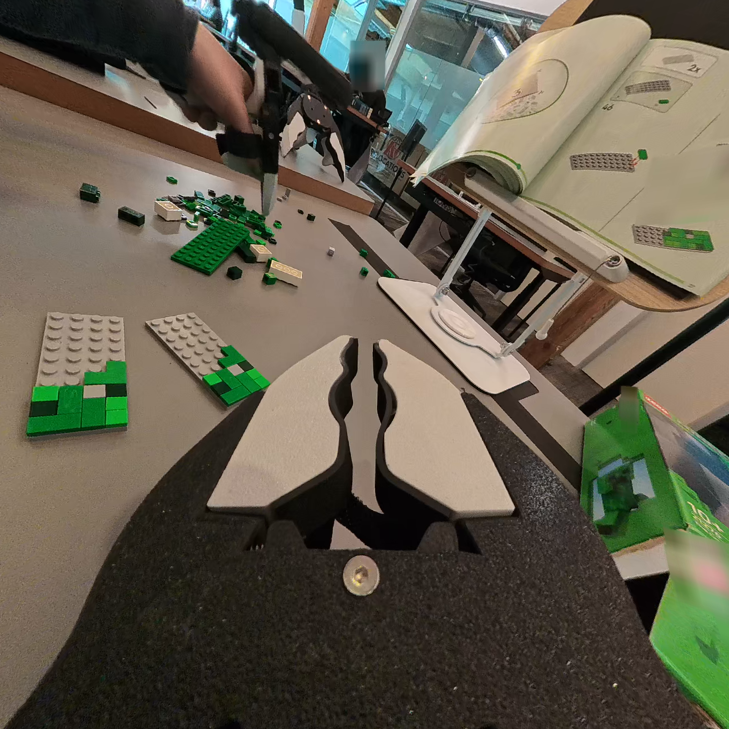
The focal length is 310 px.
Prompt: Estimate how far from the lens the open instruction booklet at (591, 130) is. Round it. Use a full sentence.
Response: The estimated depth of the open instruction booklet at (591, 130) from the camera is 31 centimeters.

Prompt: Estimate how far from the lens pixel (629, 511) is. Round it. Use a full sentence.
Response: The estimated depth of pixel (629, 511) from the camera is 21 centimeters.

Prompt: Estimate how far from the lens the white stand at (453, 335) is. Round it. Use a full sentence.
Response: The estimated depth of the white stand at (453, 335) from the camera is 40 centimeters.

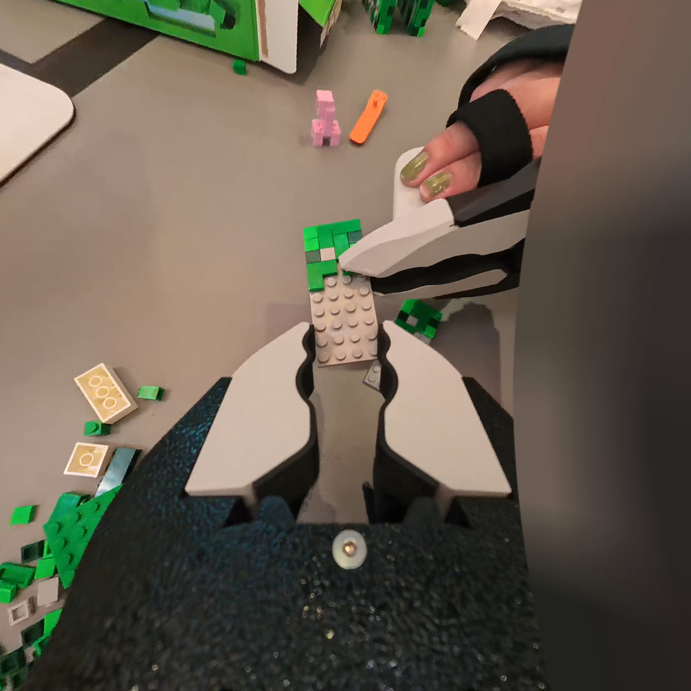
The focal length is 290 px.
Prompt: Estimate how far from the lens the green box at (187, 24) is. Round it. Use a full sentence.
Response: The estimated depth of the green box at (187, 24) from the camera is 28 centimeters.

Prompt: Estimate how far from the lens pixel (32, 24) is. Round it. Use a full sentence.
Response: The estimated depth of pixel (32, 24) from the camera is 26 centimeters.

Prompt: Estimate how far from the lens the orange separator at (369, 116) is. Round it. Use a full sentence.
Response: The estimated depth of the orange separator at (369, 116) from the camera is 29 centimeters.

